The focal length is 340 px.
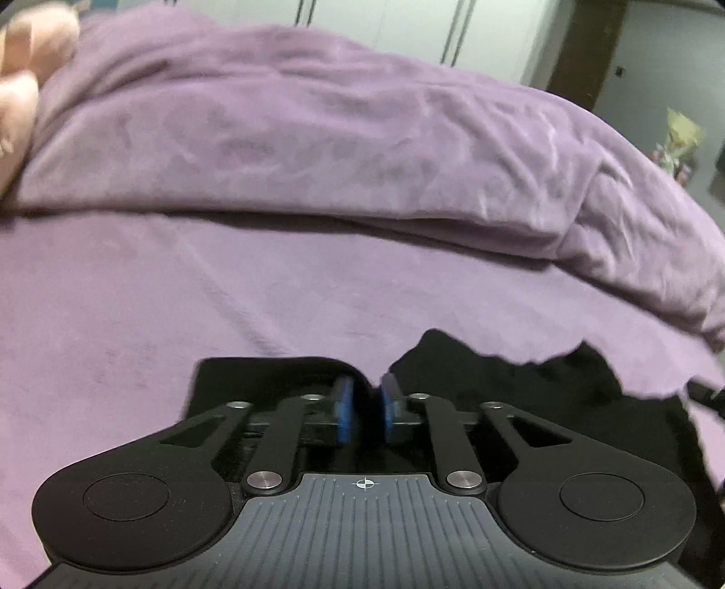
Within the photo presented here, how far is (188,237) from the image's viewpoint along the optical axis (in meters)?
0.296

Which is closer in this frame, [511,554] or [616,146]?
[511,554]

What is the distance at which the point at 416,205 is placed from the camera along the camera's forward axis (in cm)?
33.3

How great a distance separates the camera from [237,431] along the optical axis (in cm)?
8.0

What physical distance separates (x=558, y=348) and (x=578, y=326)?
2.34 inches

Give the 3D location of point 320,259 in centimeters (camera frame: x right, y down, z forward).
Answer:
(-3.9, -3.7, 31.0)

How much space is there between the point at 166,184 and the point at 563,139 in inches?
18.97

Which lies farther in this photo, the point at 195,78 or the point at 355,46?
the point at 355,46

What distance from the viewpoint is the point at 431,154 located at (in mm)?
332

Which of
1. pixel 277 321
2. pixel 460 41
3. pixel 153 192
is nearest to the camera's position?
pixel 277 321

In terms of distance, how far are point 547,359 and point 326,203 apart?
0.251 m

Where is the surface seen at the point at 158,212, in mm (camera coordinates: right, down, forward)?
(-224, -97, 314)

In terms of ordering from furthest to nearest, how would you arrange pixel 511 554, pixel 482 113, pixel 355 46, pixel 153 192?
pixel 355 46
pixel 482 113
pixel 153 192
pixel 511 554

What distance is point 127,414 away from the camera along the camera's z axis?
16.4 centimetres

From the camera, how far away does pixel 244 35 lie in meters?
0.364

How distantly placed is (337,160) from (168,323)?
22.2cm

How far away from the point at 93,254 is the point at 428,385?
32.4cm

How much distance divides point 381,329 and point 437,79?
35.5 centimetres

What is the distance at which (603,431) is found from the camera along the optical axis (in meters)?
0.205

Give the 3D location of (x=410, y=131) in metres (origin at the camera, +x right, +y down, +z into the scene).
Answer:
(0.052, -0.184, 0.335)

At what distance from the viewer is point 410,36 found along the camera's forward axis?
1356 millimetres

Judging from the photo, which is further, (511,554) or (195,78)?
(195,78)

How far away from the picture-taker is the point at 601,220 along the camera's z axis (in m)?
0.362
